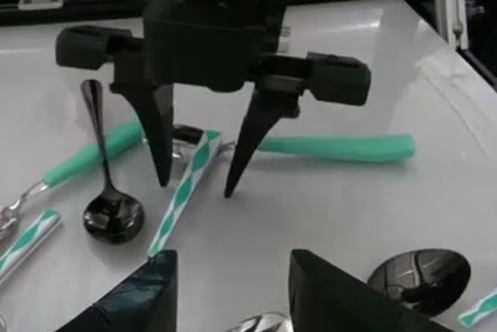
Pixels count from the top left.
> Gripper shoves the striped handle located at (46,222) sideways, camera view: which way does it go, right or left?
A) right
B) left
B) left
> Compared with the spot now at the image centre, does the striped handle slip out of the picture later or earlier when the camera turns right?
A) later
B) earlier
B) earlier
